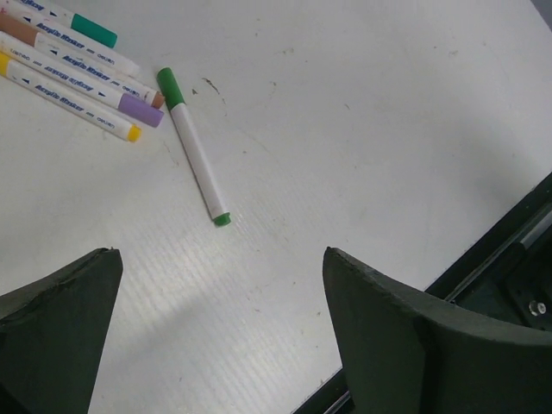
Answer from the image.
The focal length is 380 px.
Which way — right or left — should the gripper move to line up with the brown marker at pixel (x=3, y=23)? left
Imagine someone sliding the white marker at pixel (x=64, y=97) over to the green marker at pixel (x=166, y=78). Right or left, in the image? right
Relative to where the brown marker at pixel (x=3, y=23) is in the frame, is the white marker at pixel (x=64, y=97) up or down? down
